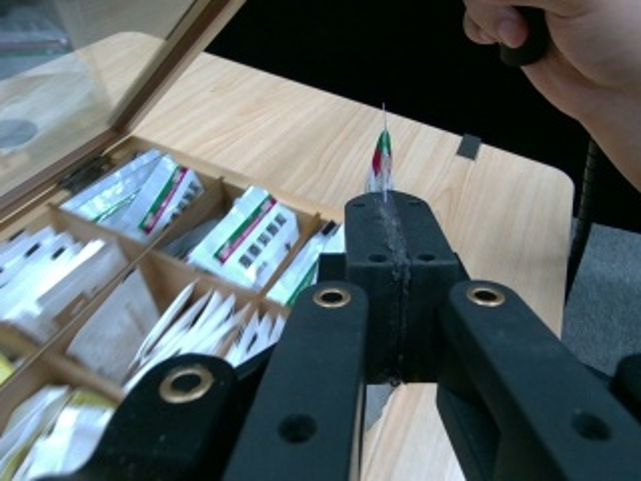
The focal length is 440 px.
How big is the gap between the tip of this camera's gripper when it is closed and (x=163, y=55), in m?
0.170

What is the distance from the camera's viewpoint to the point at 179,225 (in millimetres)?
262

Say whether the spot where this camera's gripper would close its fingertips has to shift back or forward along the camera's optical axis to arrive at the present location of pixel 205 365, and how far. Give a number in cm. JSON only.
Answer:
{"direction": "back", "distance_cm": 4.6}

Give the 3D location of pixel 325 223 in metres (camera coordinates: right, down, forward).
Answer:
(0.004, -0.010, 0.268)

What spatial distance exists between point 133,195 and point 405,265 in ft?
0.774

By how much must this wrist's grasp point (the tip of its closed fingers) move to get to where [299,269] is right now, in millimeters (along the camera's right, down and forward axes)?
(-30, 14, 135)

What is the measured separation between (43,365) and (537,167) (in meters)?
0.456

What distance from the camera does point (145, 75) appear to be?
0.232 m

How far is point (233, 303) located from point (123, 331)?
61 mm

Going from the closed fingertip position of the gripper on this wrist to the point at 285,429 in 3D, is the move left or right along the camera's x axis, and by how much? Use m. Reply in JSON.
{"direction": "left", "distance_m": 0.022}

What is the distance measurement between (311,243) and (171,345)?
0.308 feet

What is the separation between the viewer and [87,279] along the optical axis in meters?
0.238

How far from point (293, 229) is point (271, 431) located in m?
0.222

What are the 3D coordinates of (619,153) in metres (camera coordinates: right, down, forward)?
(0.179, -0.052, 0.245)

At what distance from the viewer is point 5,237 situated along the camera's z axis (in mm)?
246

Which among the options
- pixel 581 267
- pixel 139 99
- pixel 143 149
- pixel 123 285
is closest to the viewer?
pixel 123 285

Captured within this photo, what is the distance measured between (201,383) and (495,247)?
34.6 centimetres

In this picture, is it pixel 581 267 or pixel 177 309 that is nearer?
pixel 177 309

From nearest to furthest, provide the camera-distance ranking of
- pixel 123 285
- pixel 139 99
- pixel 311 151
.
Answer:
pixel 123 285
pixel 139 99
pixel 311 151

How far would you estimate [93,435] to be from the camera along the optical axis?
7.00 inches

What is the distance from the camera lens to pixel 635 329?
1088 mm

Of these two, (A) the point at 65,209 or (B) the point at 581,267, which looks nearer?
(A) the point at 65,209

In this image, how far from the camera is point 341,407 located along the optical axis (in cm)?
5.4

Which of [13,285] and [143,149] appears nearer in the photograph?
[13,285]

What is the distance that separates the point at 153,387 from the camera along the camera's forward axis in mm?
61

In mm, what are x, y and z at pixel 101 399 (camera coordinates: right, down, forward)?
(-91, 67, 188)

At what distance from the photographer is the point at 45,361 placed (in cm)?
20.0
